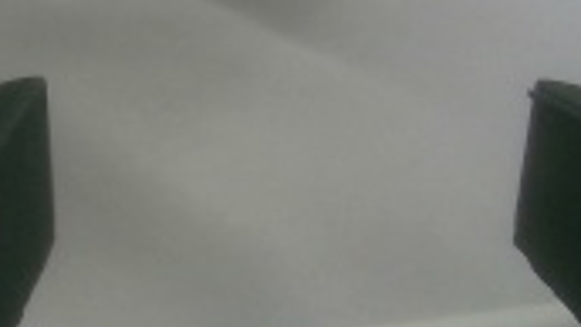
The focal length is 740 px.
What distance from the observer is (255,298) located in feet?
0.636

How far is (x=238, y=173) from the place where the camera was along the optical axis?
22.0 centimetres

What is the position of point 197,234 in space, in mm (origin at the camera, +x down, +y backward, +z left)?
(19, -205, 26)

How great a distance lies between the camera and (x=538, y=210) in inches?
3.95

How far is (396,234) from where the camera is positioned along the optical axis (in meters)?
0.209

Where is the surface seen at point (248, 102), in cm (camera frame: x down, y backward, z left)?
(-2.0, -23.8, 1.4)

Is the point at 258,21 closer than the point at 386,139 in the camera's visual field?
No

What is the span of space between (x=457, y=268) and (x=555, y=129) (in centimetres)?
11.3

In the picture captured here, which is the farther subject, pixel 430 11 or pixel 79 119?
pixel 430 11

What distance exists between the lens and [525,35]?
10.52 inches

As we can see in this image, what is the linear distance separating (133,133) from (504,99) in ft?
0.396

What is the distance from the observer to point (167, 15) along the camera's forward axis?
26.3cm

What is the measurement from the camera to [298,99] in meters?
0.240

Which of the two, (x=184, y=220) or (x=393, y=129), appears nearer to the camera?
(x=184, y=220)

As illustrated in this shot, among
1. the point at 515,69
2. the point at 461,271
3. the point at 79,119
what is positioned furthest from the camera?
the point at 515,69

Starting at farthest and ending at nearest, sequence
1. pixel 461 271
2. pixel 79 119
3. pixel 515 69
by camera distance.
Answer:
pixel 515 69 → pixel 79 119 → pixel 461 271

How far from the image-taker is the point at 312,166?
222mm

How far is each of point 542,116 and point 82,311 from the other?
0.132 m

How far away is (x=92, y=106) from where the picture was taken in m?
0.233

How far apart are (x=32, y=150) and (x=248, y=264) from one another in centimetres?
11.6

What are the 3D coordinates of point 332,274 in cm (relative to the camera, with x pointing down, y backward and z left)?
(2.9, -20.0, -1.1)

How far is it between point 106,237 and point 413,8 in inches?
5.63
